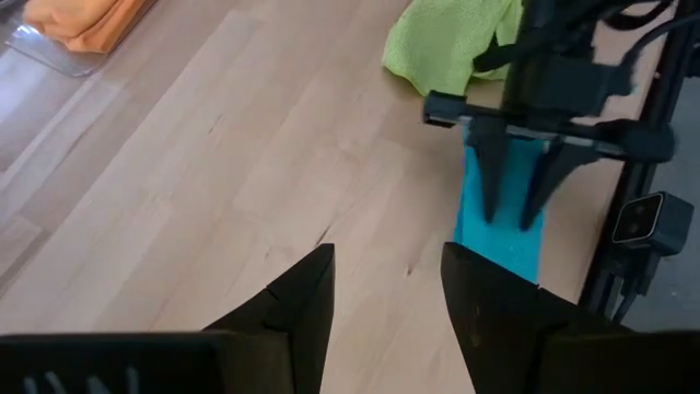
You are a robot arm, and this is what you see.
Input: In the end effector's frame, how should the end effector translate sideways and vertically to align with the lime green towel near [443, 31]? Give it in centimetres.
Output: 8.8 right; 9.8 up
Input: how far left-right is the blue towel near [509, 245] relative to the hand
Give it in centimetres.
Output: 12.3 right
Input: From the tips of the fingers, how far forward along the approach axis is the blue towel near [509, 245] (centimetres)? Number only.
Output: 17.5
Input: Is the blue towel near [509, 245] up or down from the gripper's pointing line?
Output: down
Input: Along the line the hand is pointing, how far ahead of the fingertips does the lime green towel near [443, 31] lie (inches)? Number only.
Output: 13.1
